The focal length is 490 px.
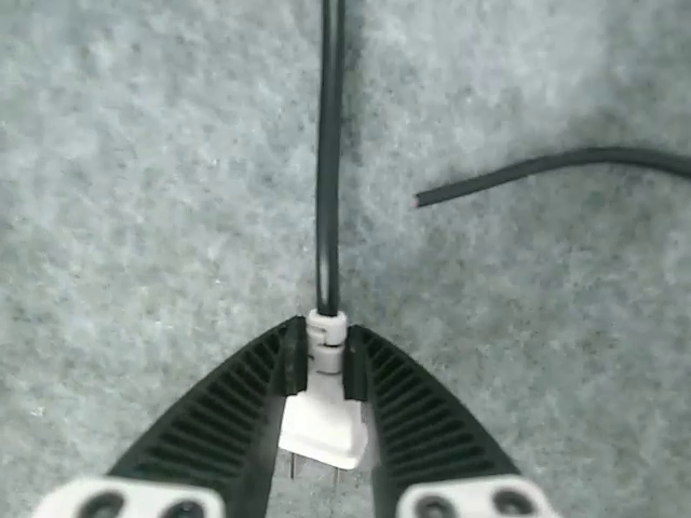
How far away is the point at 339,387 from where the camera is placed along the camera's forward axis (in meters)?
0.12

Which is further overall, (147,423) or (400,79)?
(147,423)

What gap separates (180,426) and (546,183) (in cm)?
9.7

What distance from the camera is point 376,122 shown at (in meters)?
0.11

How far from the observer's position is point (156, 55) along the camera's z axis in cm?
11.0

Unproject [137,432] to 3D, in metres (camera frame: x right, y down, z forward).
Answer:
(-0.061, 0.048, 0.136)

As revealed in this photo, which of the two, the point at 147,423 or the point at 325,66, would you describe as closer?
the point at 325,66

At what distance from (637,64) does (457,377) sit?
0.287ft

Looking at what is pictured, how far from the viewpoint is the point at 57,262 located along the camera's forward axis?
12.3 cm

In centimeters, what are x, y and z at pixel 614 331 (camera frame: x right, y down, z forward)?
(6.8, 1.9, 12.9)

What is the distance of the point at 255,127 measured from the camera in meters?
0.11

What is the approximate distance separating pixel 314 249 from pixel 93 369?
6.8 centimetres

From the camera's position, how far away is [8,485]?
0.462 feet

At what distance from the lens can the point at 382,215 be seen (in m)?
0.12

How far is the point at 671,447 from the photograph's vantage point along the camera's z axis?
0.14 m

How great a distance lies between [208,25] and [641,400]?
14.6 centimetres

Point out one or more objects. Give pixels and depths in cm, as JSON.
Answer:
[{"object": "white two-prong plug", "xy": [321, 422], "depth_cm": 12.6}]
